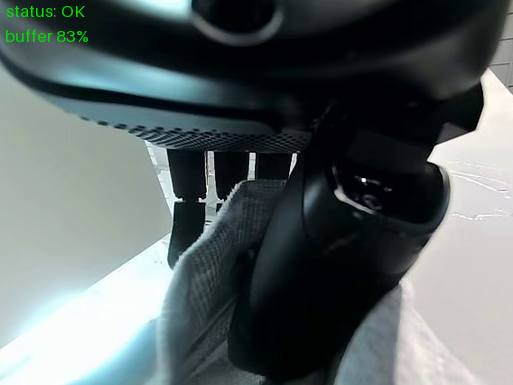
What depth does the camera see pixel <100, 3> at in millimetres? 43 mm
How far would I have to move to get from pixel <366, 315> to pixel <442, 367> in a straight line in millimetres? 21 mm
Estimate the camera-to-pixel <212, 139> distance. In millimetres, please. 81 mm
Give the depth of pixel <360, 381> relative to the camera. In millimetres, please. 58 mm
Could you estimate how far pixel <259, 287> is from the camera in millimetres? 69 mm
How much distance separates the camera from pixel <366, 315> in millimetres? 66 mm
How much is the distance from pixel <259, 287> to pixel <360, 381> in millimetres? 30 mm
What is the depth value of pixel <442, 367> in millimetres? 62 mm
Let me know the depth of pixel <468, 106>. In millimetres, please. 60 mm
